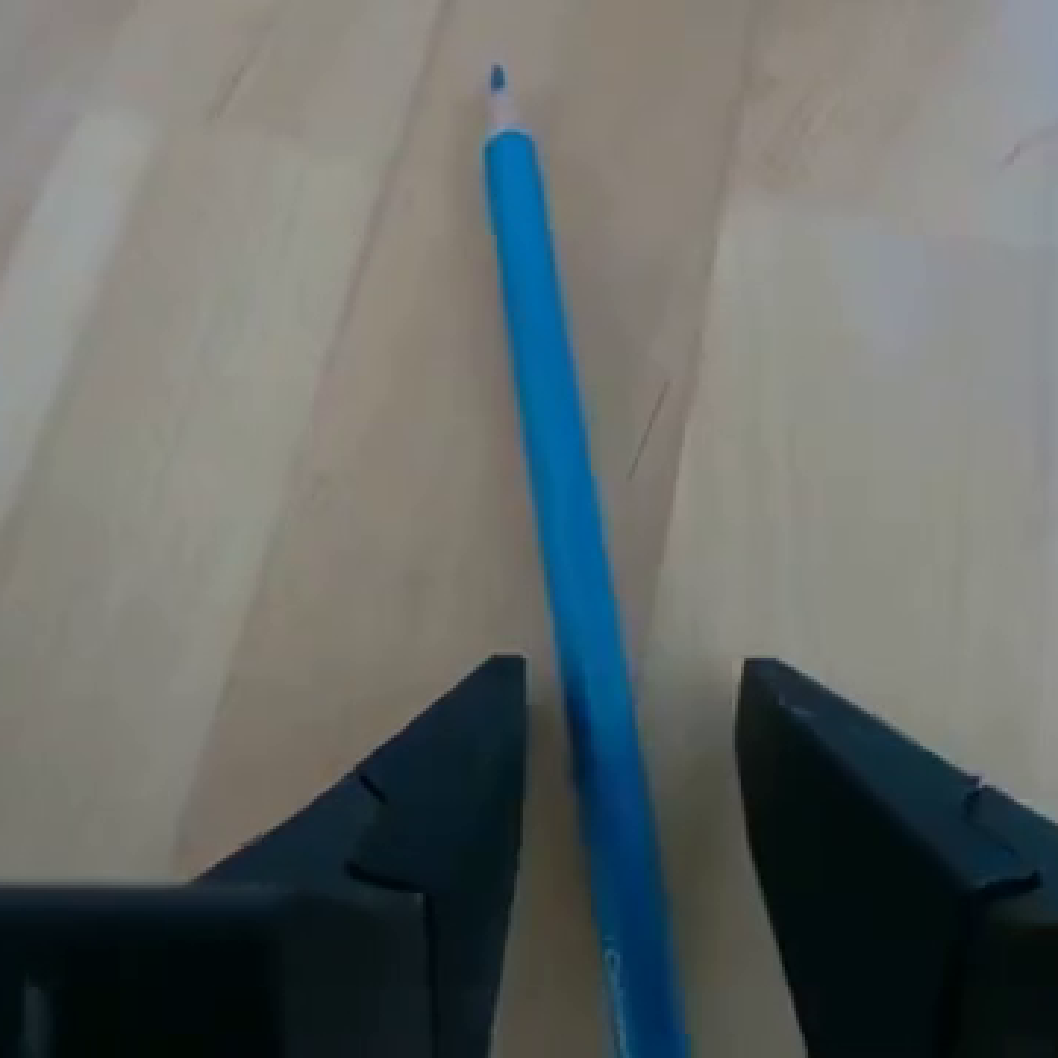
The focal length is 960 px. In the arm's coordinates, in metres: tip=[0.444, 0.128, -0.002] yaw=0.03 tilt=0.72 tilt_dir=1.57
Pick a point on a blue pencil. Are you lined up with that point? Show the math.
Blue pencil: pixel (565, 559)
Where the gripper would land if lowered vertically: (640, 704)
Offset right in the image ≈ -0.009 m
Offset up in the image ≈ 0.015 m
Image right, in the arm's axes = (cos(yaw), sin(yaw)) = (cos(0.03), sin(0.03)) = (1.000, 0.030)
Image up, in the arm's axes = (-sin(yaw), cos(yaw)) = (-0.030, 1.000)
Move = offset right * image right + offset up * image up = -0.009 * (1.000, 0.030) + 0.015 * (-0.030, 1.000) = (-0.009, 0.015) m
Goal = tip + move = (0.444, 0.128) + (-0.009, 0.015) = (0.435, 0.143) m
Distance to move = sqrt((-0.009)^2 + 0.015^2) = 0.017 m
Lined up (within 0.02 m)? 0.017 < 0.02, so yes
